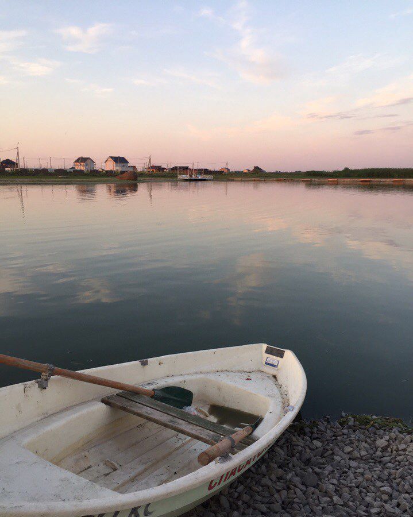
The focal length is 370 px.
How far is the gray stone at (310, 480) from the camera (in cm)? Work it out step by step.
Opposite edges: (301, 479), (318, 479)
Real size ≈ 24.1 cm
Apparent size = 318 - 301 = 17 px
Depth = focal length × real size / apparent size = 370 × 24.1 / 17 = 524.5 cm
